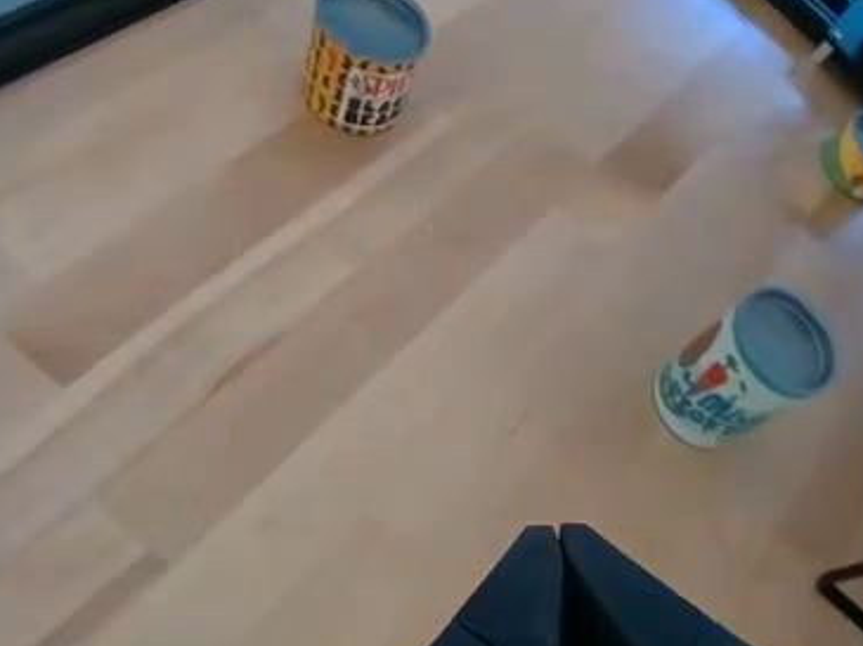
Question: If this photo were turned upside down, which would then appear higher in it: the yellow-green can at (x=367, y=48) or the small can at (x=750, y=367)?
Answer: The small can.

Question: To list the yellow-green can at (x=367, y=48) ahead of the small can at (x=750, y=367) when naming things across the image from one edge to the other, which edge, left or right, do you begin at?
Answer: Left.

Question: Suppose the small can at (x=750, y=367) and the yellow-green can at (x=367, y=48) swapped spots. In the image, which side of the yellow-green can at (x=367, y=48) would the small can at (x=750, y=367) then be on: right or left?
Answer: Left.

